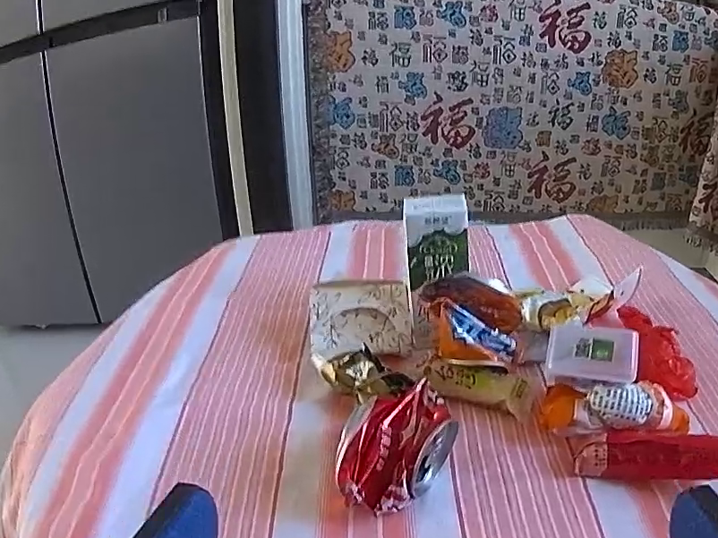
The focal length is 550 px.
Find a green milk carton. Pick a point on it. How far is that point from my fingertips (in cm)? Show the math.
Where the fingertips would meet: pixel (440, 467), depth ≈ 13.1 cm
Green milk carton: pixel (439, 243), depth ≈ 38.9 cm
Ahead = object depth − fingertip depth = 38.9 − 13.1 = 25.8 cm
Right of the fingertips ≈ -0.2 cm
Down from the fingertips ≈ -9.2 cm
Distance = √(ahead² + right² + down²) = √(25.8² + (-0.2)² + (-9.2)²) = 27.4 cm
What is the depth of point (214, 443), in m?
0.335
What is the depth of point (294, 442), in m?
0.342
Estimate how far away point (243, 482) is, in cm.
30.9
